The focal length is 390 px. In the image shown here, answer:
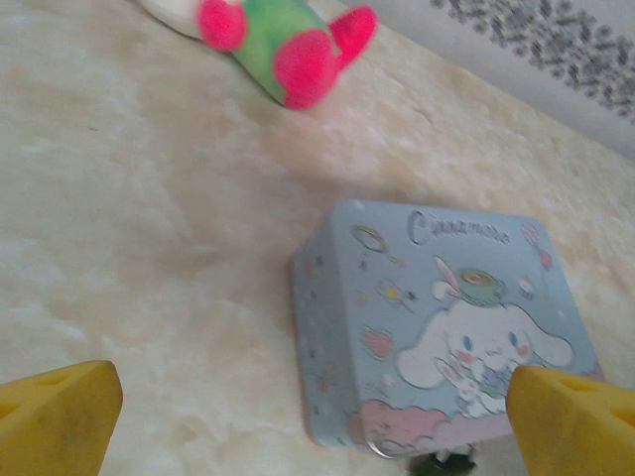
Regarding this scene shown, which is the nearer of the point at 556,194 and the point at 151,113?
the point at 151,113

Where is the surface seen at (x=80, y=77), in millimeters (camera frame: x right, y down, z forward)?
(-160, -114, 268)

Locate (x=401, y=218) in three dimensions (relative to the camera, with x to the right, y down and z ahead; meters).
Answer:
(0.052, -0.013, 0.225)

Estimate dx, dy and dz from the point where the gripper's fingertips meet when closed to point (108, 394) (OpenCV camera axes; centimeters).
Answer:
(-4.8, 0.1, -0.4)

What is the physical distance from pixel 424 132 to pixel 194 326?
11.47 inches

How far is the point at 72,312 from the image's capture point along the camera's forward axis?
208 mm

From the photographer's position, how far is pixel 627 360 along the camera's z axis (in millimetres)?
368

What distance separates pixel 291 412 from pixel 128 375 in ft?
0.308

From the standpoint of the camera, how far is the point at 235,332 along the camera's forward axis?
0.779 feet

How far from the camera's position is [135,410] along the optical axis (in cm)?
20.1

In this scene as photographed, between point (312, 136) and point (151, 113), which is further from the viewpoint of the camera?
point (312, 136)

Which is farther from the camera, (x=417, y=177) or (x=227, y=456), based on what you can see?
(x=417, y=177)

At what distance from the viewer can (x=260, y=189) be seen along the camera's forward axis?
28.7 cm

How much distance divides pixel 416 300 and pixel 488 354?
2.00 inches

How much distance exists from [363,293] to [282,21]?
20.8cm

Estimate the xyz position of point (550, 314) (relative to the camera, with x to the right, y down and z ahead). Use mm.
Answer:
(149, 46, 242)

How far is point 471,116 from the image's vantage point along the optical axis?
437 millimetres

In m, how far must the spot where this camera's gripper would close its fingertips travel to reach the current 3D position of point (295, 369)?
0.156

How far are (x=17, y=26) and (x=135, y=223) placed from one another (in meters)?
0.167

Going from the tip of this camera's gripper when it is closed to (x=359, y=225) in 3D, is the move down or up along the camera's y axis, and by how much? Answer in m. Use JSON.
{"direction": "up", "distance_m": 0.043}

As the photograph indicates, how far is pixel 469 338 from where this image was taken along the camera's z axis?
0.690 feet

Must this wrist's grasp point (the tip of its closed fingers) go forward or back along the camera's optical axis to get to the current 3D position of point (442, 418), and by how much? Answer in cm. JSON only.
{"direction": "forward", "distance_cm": 9.0}

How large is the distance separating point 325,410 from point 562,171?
42.9 cm

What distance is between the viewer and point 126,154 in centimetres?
25.8

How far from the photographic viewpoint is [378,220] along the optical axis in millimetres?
218

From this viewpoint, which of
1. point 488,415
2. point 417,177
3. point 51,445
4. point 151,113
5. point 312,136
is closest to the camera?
point 51,445

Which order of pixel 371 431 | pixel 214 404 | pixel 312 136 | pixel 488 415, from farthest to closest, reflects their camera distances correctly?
pixel 312 136
pixel 214 404
pixel 488 415
pixel 371 431
